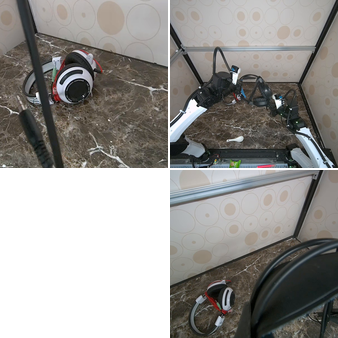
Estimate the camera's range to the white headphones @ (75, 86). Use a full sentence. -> The white headphones @ (75, 86) sits 0.451 m from the camera.
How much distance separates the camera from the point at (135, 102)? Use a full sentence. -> The camera is separated from the point at (135, 102) by 0.481 m.
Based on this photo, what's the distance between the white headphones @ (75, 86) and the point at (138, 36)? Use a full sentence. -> The straight-line distance between the white headphones @ (75, 86) and the point at (138, 36) is 0.291 m.
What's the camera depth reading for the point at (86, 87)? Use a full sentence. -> Looking through the camera, the point at (86, 87) is about 0.466 m away.
